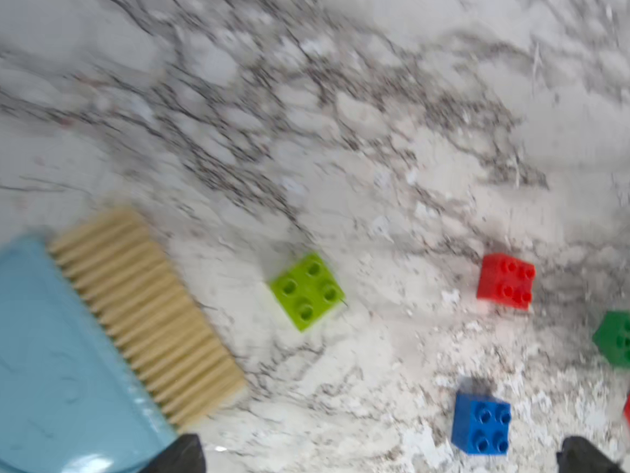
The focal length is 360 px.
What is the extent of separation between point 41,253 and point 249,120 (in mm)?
119

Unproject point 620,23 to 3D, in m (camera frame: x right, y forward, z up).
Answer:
(0.289, 0.302, 0.190)

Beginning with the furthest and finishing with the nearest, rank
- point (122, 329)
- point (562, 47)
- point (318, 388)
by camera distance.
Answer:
point (562, 47)
point (318, 388)
point (122, 329)

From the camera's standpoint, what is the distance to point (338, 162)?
0.24 metres

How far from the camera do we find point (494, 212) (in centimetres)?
25.5

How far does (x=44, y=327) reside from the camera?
193 millimetres

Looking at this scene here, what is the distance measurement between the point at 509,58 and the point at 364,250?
192 mm

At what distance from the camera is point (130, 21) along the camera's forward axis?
221mm

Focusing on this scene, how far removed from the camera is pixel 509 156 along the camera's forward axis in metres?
0.26

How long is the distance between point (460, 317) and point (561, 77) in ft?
0.70

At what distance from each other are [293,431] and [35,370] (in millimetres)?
127

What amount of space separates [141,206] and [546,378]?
0.964 ft

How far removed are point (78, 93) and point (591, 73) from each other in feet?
1.24

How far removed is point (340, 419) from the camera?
221mm

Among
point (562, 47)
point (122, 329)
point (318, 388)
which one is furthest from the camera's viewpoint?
point (562, 47)

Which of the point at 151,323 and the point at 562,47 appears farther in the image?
the point at 562,47

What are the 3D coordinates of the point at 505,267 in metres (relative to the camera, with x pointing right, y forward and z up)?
(0.135, 0.236, -0.021)

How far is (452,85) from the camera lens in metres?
0.26

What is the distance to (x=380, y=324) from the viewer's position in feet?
0.76

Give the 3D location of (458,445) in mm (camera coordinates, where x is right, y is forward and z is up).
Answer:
(97, 228, -131)

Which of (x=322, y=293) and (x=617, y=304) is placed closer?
(x=322, y=293)

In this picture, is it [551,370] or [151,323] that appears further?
[551,370]

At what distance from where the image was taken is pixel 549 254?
10.32 inches
